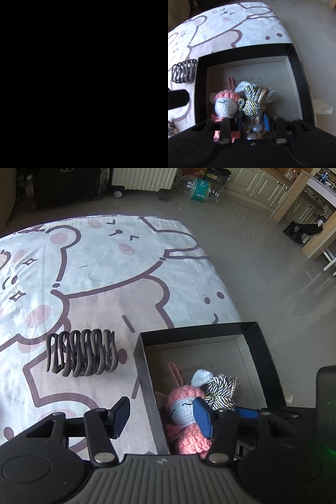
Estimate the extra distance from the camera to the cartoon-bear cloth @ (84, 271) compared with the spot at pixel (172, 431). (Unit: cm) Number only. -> 12.2
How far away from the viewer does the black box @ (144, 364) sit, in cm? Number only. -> 22.6
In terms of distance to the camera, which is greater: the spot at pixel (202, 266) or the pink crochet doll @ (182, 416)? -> spot at pixel (202, 266)
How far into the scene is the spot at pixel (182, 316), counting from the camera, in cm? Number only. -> 34.9
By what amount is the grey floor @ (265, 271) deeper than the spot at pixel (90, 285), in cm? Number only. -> 53.7
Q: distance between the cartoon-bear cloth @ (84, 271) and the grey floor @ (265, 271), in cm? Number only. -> 87.1
